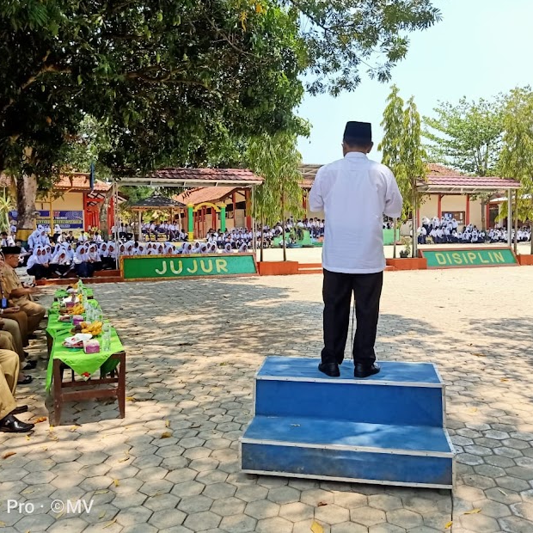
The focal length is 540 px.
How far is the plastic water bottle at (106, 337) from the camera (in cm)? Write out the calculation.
Endpoints: (106, 320), (104, 351)
Physical span ≈ 27.9 cm
Span in pixels = sqrt((106 - 104)^2 + (351 - 320)^2) = 31 px
Depth = focal length * physical span / span in pixels = 540 * 27.9 / 31 = 486.0 cm
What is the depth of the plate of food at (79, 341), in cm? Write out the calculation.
Endpoints: (65, 338), (91, 338)
Physical span ≈ 22.3 cm
Span in pixels = 91 - 65 = 26 px
Depth = focal length * physical span / span in pixels = 540 * 22.3 / 26 = 463.2 cm
